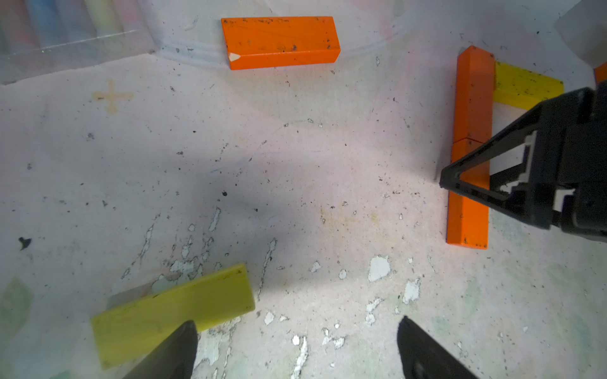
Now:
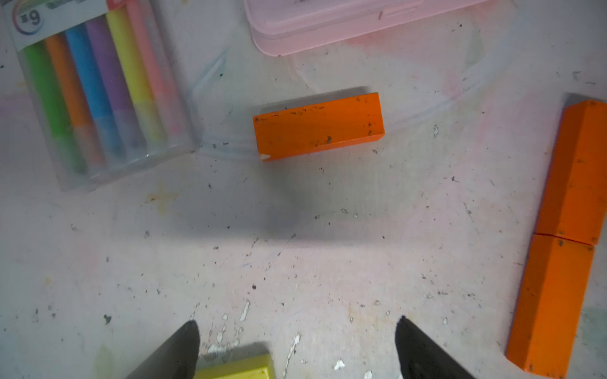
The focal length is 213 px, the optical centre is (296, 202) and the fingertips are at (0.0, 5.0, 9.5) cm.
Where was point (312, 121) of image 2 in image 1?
[278, 30]
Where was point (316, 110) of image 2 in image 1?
[281, 22]
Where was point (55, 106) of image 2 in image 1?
out of view
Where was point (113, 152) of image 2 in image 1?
[49, 32]
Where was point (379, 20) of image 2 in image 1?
out of view
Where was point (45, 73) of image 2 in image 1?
out of view
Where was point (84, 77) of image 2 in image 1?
out of view
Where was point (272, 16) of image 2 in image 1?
out of view
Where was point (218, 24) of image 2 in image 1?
out of view
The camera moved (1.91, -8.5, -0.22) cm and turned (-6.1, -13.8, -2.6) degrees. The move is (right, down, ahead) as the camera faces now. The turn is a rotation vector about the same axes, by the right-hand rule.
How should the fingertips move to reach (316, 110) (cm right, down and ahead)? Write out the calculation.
In image 1: (281, 22)
Lens distortion: small
Without the rotation = (281, 22) rotated by (6.1, 13.8, 2.6) degrees = (344, -24)
Shift in y = -24 - 110 = -134 px
Pixels from centre = -24 - 202 = -226 px
Depth = (focal length * move down - pixels from centre * move ahead) / shift = (213 * (-8.5) - (-226) * (-0.22)) / (-134) = (-1810.5 - 49.72) / (-134) = -1860.22 / (-134) = 13.9 cm
Right of the camera ~ 1.3 cm
Down from the camera ~ -5.6 cm
Offset = (right, down, depth) - fingertips = (1.3, -5.6, 13.9) - (0.0, 5.0, 9.5) = (1.3, -10.6, 4.4) cm
Between the fingers? no
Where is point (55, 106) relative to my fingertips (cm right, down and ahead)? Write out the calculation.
In image 1: out of view, so can't triangulate
Depth ~ 15.2 cm
Right of the camera ~ -17.2 cm
Down from the camera ~ -6.5 cm
Offset = (right, down, depth) - fingertips = (-17.2, -6.5, 15.2) - (0.0, 5.0, 9.5) = (-17.2, -11.5, 5.7) cm
Between the fingers? no
